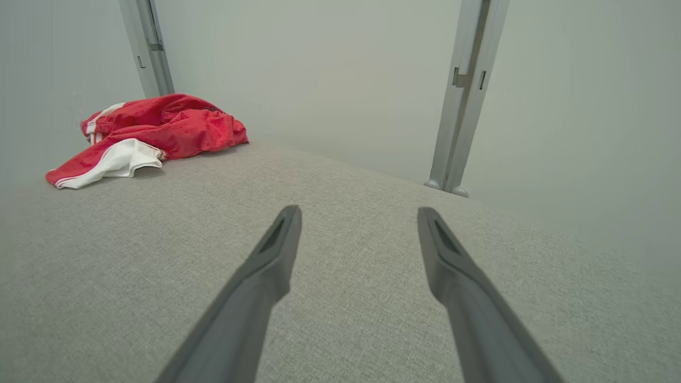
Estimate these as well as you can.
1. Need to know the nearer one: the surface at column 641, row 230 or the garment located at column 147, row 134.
The garment located at column 147, row 134
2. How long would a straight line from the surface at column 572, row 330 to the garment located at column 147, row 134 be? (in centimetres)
56.2 cm
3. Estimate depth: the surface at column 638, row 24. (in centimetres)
42.9 cm
